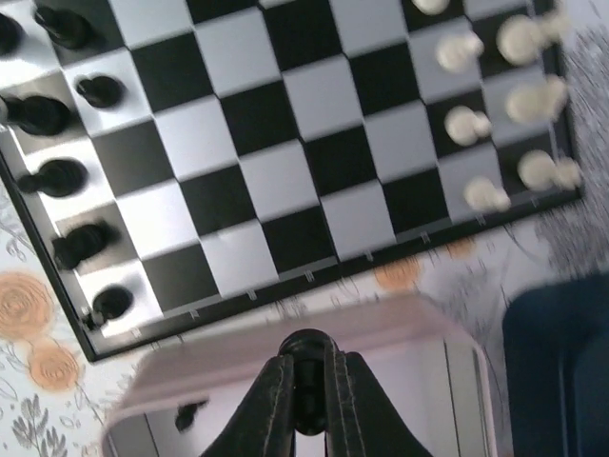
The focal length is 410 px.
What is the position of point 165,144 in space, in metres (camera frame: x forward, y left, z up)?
(0.197, 0.067, 0.040)

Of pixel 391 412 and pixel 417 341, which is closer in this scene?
pixel 391 412

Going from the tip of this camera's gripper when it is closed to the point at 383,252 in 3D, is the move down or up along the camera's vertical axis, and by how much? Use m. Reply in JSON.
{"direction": "up", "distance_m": 0.022}

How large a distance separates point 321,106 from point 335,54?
0.081 ft

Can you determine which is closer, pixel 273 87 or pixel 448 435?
pixel 273 87

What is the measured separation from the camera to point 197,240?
8.14 inches

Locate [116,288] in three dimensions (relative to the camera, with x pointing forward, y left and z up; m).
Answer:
(0.207, 0.095, -0.031)

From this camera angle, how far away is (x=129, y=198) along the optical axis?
0.656ft

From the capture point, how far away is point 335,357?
0.291 ft

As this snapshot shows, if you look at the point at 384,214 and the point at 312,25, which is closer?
the point at 312,25

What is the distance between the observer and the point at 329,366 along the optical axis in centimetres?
8.4

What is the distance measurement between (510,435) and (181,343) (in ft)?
0.725

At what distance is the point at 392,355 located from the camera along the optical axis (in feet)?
0.801

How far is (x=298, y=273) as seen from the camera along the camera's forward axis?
0.215 metres

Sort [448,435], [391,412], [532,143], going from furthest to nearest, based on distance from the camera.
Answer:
[448,435]
[532,143]
[391,412]

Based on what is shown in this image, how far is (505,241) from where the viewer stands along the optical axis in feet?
0.783

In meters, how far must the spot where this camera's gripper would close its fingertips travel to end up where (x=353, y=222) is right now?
0.125

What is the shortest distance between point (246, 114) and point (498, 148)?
0.425ft

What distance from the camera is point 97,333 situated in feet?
0.693

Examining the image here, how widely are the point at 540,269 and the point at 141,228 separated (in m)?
0.229

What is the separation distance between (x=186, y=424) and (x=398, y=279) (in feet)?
0.451

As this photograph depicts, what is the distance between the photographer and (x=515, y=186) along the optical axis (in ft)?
0.709

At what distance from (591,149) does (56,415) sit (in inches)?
13.58

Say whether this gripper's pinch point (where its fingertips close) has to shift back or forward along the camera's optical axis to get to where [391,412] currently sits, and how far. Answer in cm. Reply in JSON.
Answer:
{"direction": "back", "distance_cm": 3.1}

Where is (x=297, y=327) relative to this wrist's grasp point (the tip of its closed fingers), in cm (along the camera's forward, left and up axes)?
(13.7, 0.7, -2.1)

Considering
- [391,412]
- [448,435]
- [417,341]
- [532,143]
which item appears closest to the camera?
[391,412]

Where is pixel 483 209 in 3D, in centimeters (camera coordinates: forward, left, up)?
(21.7, -9.6, 1.0)
